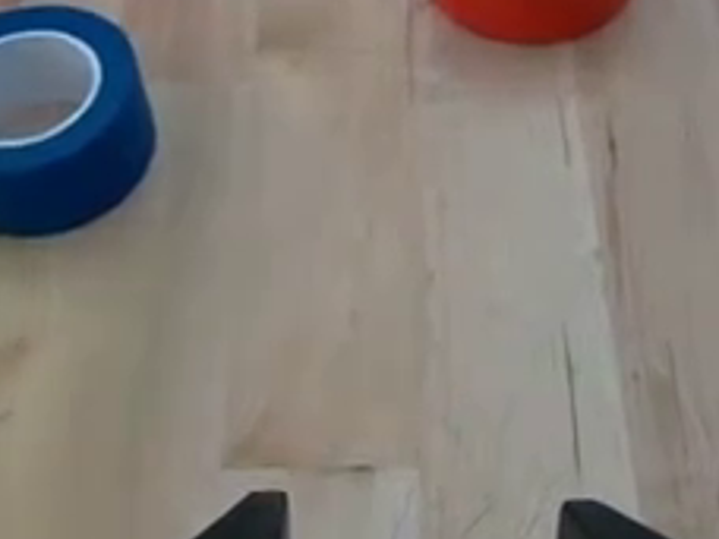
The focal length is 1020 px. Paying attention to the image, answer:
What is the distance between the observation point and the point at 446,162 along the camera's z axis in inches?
10.87

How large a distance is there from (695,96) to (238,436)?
0.157 meters

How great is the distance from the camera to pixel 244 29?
311mm

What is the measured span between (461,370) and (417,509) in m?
0.036

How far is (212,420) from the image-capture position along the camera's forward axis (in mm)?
232

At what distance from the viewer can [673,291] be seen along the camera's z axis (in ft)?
0.815

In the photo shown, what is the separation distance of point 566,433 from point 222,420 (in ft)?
0.255

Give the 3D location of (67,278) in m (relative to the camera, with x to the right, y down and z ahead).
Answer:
(-0.074, 0.003, 0.258)

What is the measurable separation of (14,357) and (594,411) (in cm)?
13.8

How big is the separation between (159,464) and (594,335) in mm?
105

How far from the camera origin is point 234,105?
0.293 meters

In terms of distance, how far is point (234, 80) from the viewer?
299mm

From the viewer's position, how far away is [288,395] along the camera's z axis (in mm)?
235

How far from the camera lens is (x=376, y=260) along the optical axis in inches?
10.13

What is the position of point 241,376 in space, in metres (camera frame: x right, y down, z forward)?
(-0.028, 0.026, 0.239)

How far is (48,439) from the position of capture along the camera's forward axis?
0.755 ft

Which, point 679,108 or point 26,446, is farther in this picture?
point 679,108

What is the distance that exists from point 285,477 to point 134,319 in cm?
5.8

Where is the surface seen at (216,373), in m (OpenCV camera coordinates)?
(-0.034, 0.025, 0.240)
